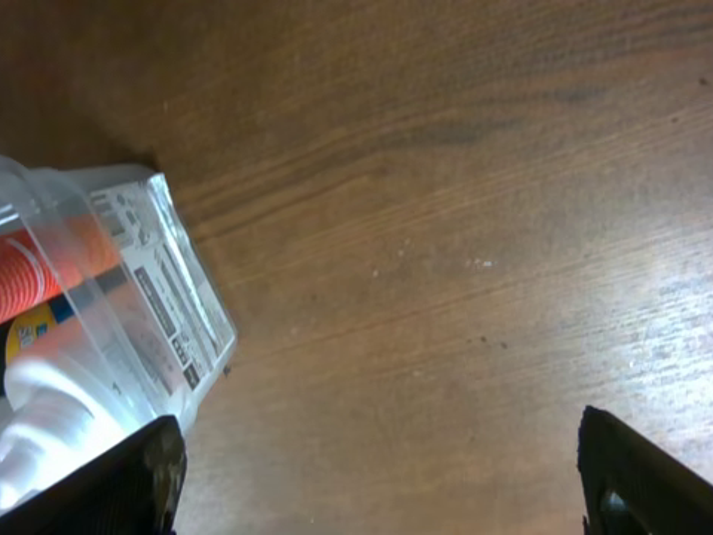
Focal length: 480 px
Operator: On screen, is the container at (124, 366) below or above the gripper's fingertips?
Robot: Above.
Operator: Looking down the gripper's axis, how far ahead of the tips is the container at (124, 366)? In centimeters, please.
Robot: 6.8 cm.
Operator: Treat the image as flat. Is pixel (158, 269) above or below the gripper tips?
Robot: Above.
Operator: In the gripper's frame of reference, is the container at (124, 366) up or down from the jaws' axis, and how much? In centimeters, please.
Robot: Down 3.2 cm.
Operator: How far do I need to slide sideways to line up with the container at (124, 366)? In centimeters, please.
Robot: Left 8.5 cm.
